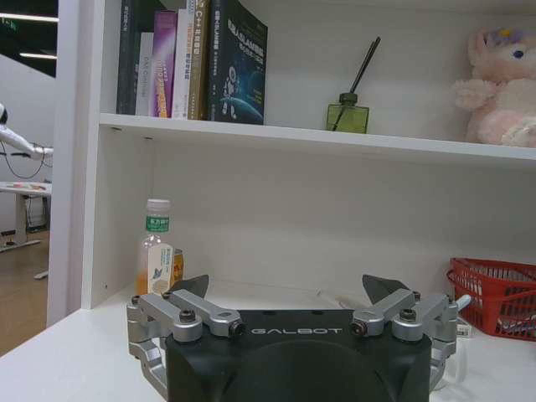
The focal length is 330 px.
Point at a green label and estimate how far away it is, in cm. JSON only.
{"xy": [153, 224], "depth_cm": 57.5}
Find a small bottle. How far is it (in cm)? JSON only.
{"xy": [347, 116], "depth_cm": 71.4}
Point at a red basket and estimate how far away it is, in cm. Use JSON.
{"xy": [501, 310], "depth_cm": 60.4}
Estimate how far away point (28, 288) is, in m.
2.496
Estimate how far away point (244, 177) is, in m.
0.772
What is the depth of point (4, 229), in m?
3.913
